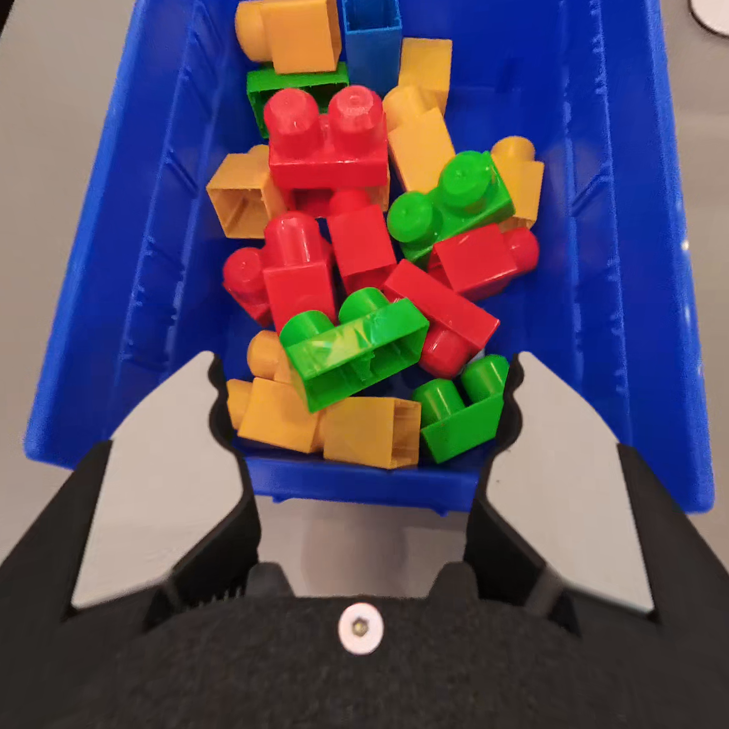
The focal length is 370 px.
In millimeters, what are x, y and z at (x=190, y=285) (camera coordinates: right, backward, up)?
(-89, -191, 41)

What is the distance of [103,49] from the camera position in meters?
0.289

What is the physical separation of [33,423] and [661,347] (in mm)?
214

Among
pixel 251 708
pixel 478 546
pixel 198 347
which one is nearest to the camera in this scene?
pixel 251 708

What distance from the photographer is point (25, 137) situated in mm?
273

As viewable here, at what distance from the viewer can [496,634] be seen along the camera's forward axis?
0.047m

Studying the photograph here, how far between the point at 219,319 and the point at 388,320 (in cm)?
11.2

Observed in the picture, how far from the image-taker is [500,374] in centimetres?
18.8

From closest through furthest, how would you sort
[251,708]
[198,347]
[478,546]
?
1. [251,708]
2. [478,546]
3. [198,347]

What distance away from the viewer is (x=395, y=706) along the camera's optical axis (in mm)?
41

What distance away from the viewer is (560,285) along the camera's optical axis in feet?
0.617

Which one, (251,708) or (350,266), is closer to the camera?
(251,708)

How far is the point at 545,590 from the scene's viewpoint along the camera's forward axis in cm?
5.9

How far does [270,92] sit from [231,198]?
3.24 inches

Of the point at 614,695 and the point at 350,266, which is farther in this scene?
the point at 350,266

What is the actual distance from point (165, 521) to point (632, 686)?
7.5 centimetres

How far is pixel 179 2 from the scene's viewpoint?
179 mm

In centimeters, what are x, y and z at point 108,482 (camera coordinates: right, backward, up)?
(-5.2, -7.4, -2.4)

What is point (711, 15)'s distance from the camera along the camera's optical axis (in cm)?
27.0

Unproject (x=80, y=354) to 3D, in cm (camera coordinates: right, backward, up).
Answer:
(-10.2, -13.3, 0.3)

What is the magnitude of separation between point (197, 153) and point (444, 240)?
0.138 m

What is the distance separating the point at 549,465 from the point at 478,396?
0.116 meters
